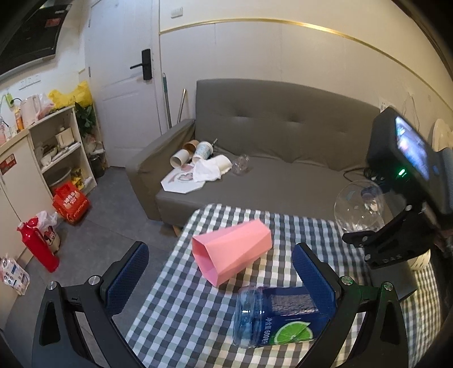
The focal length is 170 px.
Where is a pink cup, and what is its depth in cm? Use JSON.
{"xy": [232, 252], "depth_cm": 19.2}
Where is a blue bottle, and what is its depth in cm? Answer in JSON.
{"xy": [277, 317], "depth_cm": 11.6}
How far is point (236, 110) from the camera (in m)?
0.899
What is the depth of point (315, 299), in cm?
7.0
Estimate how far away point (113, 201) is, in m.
1.191
